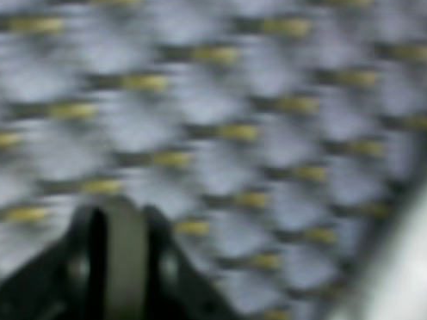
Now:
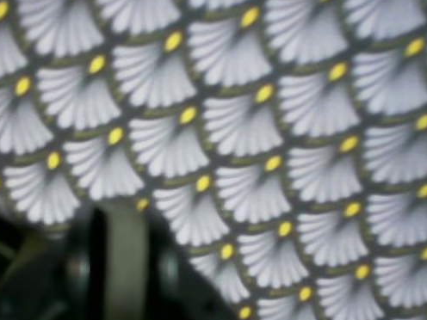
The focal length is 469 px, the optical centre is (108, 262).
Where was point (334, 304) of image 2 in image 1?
out of view
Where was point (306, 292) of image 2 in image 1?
hidden
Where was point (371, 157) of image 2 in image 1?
[42, 161]
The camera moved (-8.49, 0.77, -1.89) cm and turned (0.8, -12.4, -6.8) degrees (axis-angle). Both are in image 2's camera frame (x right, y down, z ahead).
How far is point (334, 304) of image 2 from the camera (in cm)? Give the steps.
In image 1: out of view, so can't triangulate
Depth ≈ 19.7 cm
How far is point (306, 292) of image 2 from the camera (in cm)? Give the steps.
In image 1: hidden, so can't triangulate
Depth ≈ 19.5 cm
